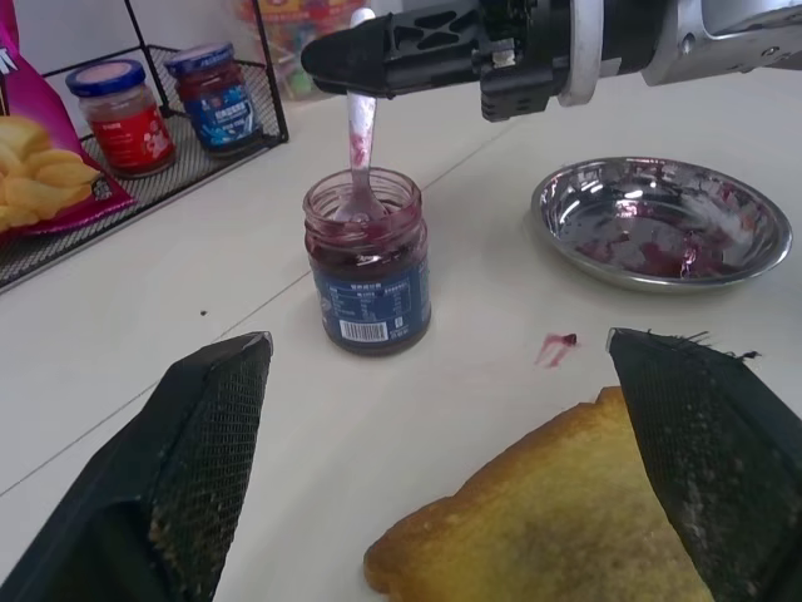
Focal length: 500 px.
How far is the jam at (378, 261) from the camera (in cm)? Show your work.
Actual span ≈ 5.2 cm
Edge pixels: (311, 264), (426, 259)
Span in pixels = √((426 - 311)² + (264 - 259)²) = 115 px
Depth = focal length × actual span / span in pixels = 500 × 5.2 / 115 = 22.6 cm
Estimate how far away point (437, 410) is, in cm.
22.7
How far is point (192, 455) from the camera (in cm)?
6.4
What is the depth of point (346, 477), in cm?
20.5
